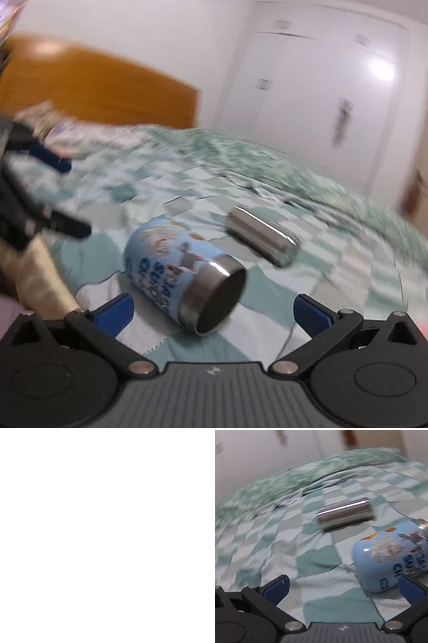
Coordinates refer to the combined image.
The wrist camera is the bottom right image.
<question>How much is the width of the plain steel cup at (345,515)?</question>
<answer>68 mm</answer>
<question>Who's farther from the camera here, the checkered bedspread at (308,564) or the rumpled green quilt at (304,477)?</question>
<answer>the rumpled green quilt</answer>
<question>Which of the two, the plain steel cup at (345,515) or the light blue cup at (393,555), is further from the camera?</question>
<answer>the plain steel cup</answer>
<question>Measure the plain steel cup at (345,515) for me, longest side.</question>
<answer>151 mm</answer>
